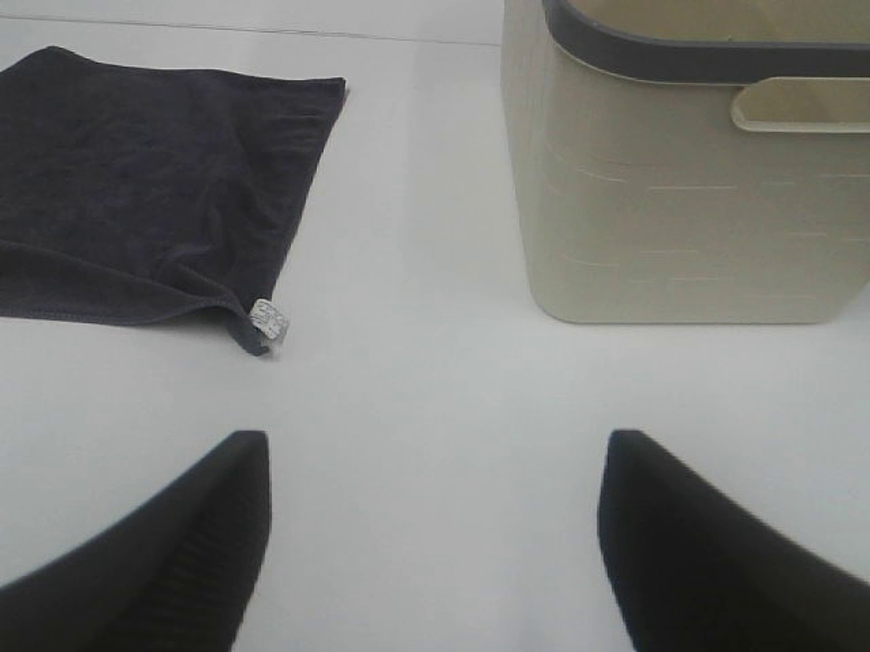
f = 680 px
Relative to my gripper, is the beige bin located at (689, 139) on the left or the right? right
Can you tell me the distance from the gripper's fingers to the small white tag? ~13.6 in
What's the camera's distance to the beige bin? ~13.1 in
